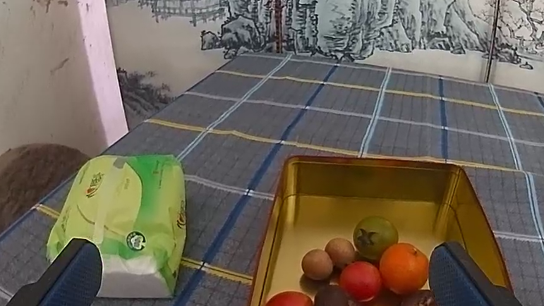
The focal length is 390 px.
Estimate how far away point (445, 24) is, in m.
0.762
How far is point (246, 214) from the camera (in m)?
0.369
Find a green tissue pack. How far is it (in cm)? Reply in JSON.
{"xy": [123, 203], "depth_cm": 28.5}
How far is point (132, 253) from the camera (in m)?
0.267
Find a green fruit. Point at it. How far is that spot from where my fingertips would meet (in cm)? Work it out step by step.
Where the fingertips would meet: pixel (262, 229), depth: about 13.1 cm
Green fruit: pixel (373, 235), depth: about 29.5 cm
Ahead = object depth - fingertip depth = 29.5 - 13.1 = 16.4 cm
Right of the fingertips: about 8.8 cm
Down from the fingertips: about 5.1 cm
Straight-line distance = sqrt(ahead^2 + right^2 + down^2) = sqrt(16.4^2 + 8.8^2 + 5.1^2) = 19.3 cm
